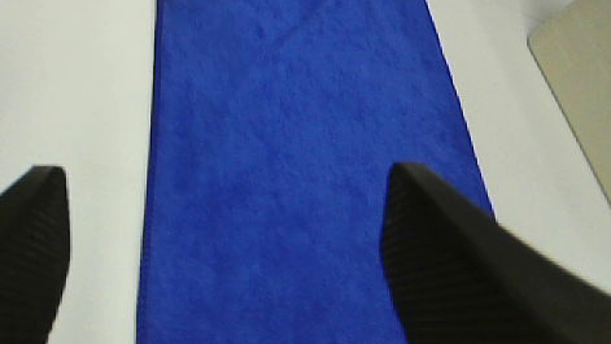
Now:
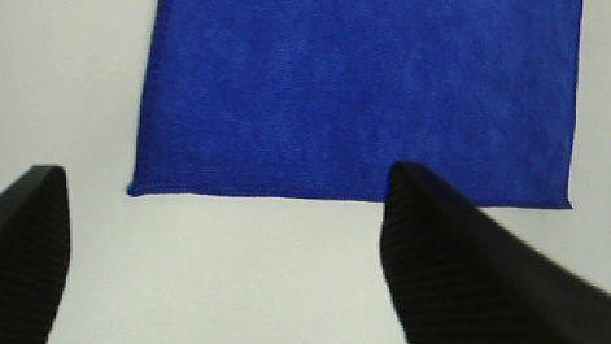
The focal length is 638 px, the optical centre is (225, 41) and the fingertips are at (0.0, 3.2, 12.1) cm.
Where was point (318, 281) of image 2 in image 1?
out of view
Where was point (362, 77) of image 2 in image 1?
[313, 293]
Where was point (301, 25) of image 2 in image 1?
[253, 253]
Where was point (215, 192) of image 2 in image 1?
out of view
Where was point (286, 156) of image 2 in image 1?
out of view
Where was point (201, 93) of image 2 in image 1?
[181, 309]
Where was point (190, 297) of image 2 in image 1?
out of view
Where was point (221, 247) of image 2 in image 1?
out of view
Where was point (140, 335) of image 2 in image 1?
out of view
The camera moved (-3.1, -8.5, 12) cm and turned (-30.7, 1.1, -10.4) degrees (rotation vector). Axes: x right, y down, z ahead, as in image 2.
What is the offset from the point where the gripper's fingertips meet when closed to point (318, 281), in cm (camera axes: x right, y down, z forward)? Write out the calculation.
Match in image 1: out of view, so can't triangulate
Depth by eye: about 31.1 cm
Right of the camera = (x - centre x) * depth / focal length = (318 - 225) * 31.1 / 638 = 4.5 cm
Down from the camera = (y - centre y) * depth / focal length = (281 - 41) * 31.1 / 638 = 11.7 cm
From the fingertips = (right, down, depth) - fingertips = (4.5, 11.7, 31.1) - (0.0, 3.2, 12.1) = (4.5, 8.5, 19.0) cm
Between the fingers? no
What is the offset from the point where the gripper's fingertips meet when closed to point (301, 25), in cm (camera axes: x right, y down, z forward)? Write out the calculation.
Match in image 1: (253, 253)
Lens distortion: small
Corrected for the turn = (253, 253) rotated by (30.7, -1.1, 10.4) degrees = (233, -96)
Shift in y = -96 - 25 = -121 px
Pixels from centre = -96 - 41 = -137 px
Depth = (focal length * move down - pixels from centre * move ahead) / shift = (638 * (-8.5) - (-137) * 12) / (-121) = (-5423 - (-1644)) / (-121) = -3779 / (-121) = 31.2 cm
Right of the camera = (x - centre x) * depth / focal length = (301 - 225) * 31.2 / 638 = 3.7 cm
Down from the camera = (y - centre y) * depth / focal length = (25 - 41) * 31.2 / 638 = -0.8 cm
From the fingertips = (right, down, depth) - fingertips = (3.7, -0.8, 31.2) - (0.0, 3.2, 12.1) = (3.7, -4.0, 19.1) cm
Between the fingers? no
